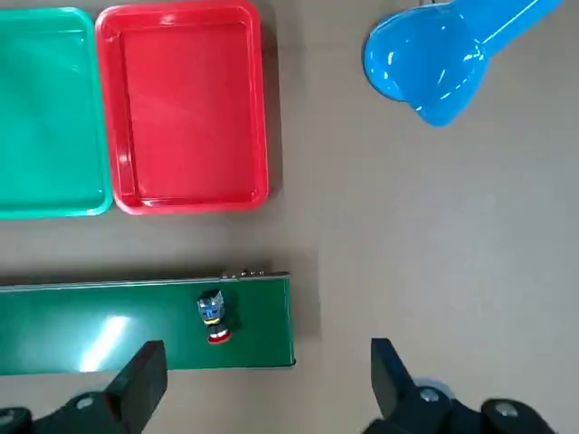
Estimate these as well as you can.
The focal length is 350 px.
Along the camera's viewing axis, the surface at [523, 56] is 0.562m out.
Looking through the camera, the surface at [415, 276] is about 0.620m away.
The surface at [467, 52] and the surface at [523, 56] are 0.386m apart.
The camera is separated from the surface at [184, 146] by 0.599m.
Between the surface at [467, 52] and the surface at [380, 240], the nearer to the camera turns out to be the surface at [467, 52].
